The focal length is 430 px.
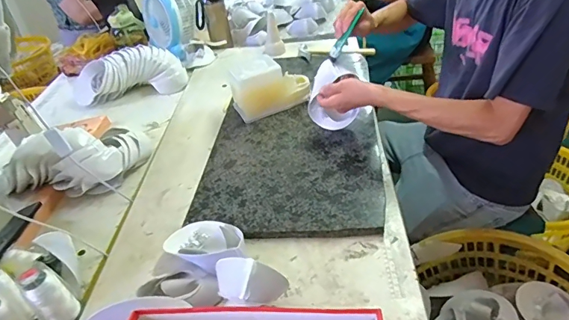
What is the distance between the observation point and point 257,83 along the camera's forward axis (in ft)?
3.38

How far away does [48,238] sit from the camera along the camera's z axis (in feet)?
2.71

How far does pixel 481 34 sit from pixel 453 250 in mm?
461

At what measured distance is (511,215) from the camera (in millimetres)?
1023

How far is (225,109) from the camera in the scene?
1.18m

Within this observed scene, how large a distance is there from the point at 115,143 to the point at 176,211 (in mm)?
268

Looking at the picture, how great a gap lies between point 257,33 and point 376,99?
0.81 metres

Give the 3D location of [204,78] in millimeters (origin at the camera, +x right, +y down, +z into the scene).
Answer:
(-260, -265, 1398)

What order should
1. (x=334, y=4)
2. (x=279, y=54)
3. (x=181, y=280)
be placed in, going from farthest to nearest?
1. (x=334, y=4)
2. (x=279, y=54)
3. (x=181, y=280)

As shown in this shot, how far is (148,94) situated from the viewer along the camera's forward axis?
1380 millimetres

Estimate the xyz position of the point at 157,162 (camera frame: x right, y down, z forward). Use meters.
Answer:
(-0.310, 0.006, 1.052)

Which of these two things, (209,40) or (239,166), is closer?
(239,166)

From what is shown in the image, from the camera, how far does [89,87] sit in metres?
1.37

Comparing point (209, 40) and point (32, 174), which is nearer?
point (32, 174)

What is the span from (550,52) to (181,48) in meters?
1.15

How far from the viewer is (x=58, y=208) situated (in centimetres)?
97.4

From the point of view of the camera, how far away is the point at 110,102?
138.9 cm

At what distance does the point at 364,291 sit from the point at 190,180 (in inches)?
18.38

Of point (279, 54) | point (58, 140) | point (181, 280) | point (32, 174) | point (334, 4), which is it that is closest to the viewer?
point (181, 280)

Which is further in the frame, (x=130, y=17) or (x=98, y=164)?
(x=130, y=17)

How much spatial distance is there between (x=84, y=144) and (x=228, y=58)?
0.66m

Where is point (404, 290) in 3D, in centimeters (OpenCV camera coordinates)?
(18.7, 20.3, 67.4)

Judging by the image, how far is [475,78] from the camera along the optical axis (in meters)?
0.88
